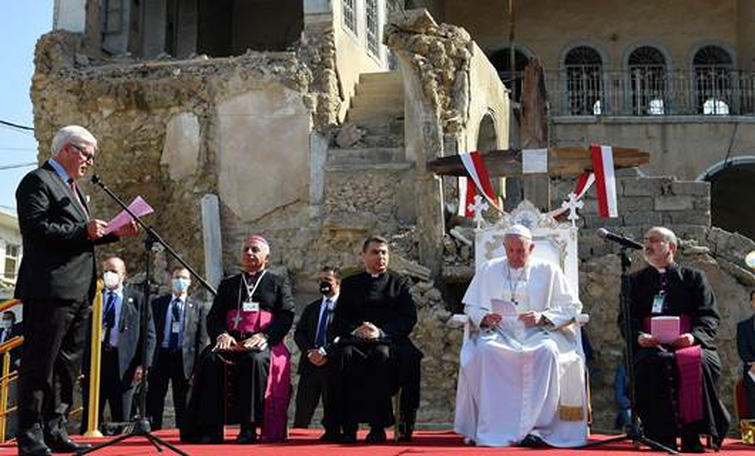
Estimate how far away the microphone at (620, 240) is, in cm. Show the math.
Edge pixels: (597, 230), (642, 249)
Physical size parallel to the image plane ≈ 34.5 cm
Size in the image = √((642 − 597)² + (249 − 230)²) = 49 px
Focal length ≈ 960 px
Depth = focal length × physical size / size in the image = 960 × 34.5 / 49 = 675.9 cm
